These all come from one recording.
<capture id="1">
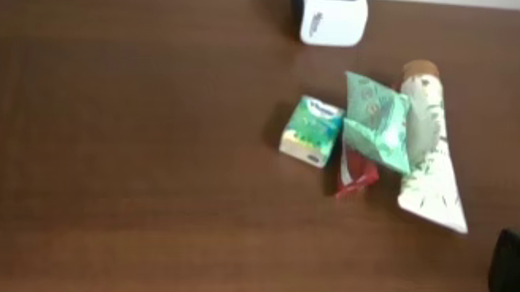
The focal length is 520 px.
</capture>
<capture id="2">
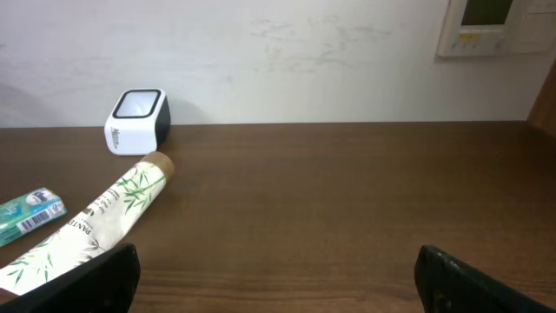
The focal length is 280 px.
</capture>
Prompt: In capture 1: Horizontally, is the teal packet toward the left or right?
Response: right

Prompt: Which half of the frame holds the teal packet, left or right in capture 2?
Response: left

